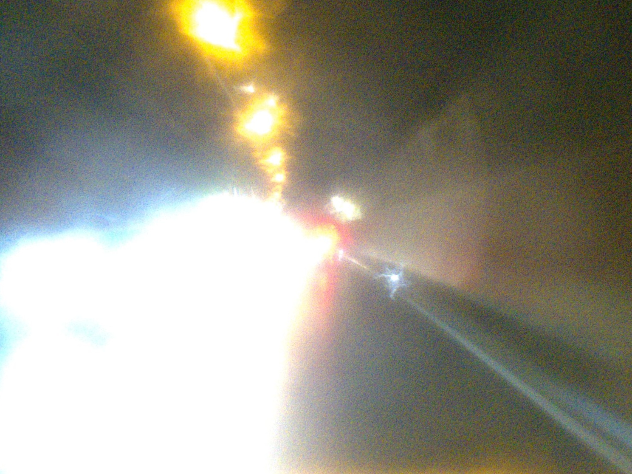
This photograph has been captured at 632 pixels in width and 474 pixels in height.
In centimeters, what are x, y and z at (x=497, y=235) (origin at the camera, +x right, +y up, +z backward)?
(386, 3, -1449)

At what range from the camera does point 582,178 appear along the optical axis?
989 cm

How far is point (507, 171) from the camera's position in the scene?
44.8 ft

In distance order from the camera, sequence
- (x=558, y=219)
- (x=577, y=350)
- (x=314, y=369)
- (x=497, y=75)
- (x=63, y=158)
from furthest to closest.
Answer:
(x=63, y=158) > (x=497, y=75) > (x=558, y=219) > (x=577, y=350) > (x=314, y=369)

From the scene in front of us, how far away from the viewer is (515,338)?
902 cm

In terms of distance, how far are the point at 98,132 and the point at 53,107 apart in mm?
3302

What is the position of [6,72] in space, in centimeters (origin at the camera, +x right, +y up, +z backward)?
(-608, 308, -1367)

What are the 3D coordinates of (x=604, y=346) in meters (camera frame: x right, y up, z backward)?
(3.57, -1.29, -8.38)

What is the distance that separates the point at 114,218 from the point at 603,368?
339 inches

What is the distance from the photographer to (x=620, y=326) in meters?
8.24

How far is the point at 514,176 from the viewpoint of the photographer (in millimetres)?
13062

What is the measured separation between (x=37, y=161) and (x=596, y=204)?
12.7 meters

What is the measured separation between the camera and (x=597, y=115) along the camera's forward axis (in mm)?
9066

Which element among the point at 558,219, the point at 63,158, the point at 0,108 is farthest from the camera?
the point at 63,158

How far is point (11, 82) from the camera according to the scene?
46.2 feet

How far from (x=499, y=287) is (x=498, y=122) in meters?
3.19

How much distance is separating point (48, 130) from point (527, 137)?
11.0 meters

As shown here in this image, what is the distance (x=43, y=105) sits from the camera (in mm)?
15727

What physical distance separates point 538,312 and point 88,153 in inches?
532

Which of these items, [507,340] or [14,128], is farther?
[14,128]

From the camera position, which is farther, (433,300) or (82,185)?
(82,185)

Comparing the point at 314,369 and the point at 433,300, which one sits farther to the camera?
the point at 433,300

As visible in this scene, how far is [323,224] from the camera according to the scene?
29.0m
